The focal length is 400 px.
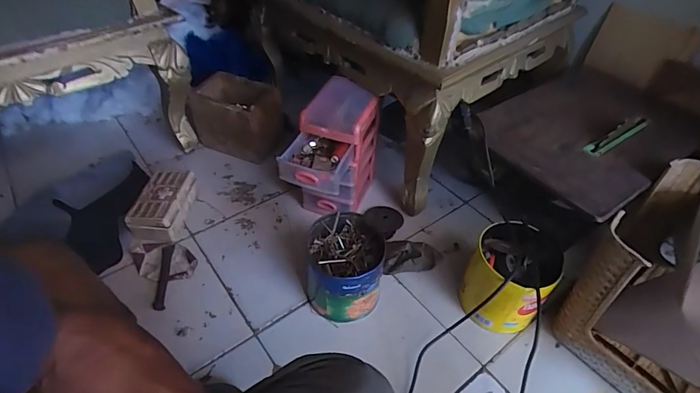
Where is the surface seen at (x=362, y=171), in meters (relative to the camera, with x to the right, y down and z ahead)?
(0.027, -0.054, 0.889)

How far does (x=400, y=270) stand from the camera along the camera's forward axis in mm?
837

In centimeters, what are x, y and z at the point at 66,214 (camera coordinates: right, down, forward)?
(-63.9, 4.0, 91.2)

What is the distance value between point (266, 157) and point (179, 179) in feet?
0.769

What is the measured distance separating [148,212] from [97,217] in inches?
7.03

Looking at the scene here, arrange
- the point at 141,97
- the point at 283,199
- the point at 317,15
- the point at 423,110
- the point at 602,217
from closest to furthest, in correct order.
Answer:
1. the point at 602,217
2. the point at 423,110
3. the point at 317,15
4. the point at 283,199
5. the point at 141,97

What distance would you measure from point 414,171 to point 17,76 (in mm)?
768

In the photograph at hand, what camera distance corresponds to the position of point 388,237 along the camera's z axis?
911mm

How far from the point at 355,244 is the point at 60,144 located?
87.4 centimetres

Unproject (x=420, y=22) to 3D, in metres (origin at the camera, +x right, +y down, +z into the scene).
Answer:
(0.130, -0.322, 0.747)

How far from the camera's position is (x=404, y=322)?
2.579 feet

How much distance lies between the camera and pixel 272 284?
816 mm

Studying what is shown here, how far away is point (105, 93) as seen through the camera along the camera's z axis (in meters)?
1.090

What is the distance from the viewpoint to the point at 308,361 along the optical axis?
413 mm

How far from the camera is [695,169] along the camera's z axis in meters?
0.736

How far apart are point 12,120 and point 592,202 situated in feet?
4.569

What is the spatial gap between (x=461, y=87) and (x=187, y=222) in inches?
26.00

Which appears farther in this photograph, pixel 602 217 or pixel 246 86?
pixel 246 86

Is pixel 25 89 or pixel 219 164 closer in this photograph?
pixel 25 89

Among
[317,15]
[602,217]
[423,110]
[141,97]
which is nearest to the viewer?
[602,217]

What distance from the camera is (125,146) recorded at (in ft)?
3.523

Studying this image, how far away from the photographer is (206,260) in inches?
33.45

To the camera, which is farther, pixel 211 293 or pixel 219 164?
pixel 219 164
